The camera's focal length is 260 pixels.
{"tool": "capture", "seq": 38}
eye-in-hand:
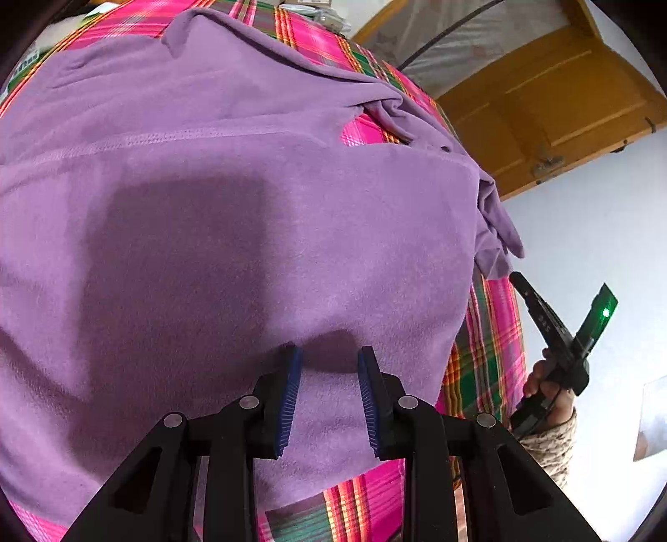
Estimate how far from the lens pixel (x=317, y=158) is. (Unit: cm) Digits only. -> 13.7
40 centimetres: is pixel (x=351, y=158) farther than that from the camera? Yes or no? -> no
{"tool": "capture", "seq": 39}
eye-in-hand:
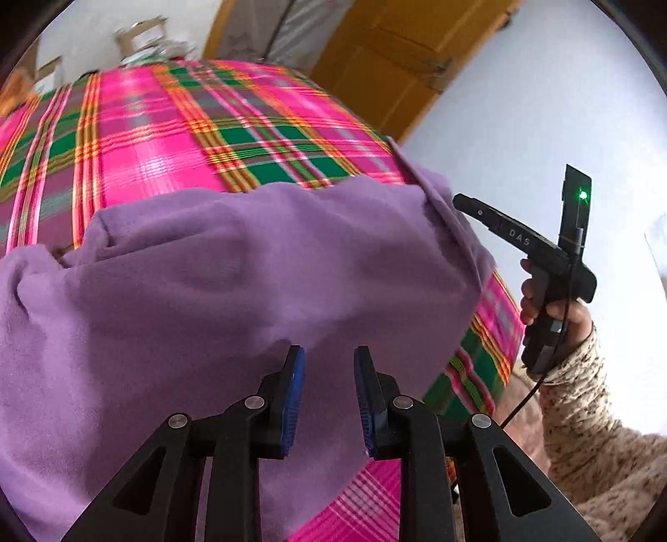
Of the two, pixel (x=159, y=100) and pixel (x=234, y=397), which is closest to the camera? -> pixel (x=234, y=397)
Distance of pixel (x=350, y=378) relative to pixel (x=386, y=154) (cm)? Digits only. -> 35.0
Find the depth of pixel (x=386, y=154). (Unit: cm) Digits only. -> 36.0
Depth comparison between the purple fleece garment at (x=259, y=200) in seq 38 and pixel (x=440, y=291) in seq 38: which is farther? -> pixel (x=440, y=291) in seq 38
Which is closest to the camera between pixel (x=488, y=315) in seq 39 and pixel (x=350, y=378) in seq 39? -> pixel (x=350, y=378) in seq 39
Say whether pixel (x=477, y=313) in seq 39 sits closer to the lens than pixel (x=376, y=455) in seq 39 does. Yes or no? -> no
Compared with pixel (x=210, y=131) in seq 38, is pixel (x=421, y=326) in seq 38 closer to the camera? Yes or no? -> no
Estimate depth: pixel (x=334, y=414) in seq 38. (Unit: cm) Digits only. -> 12.0
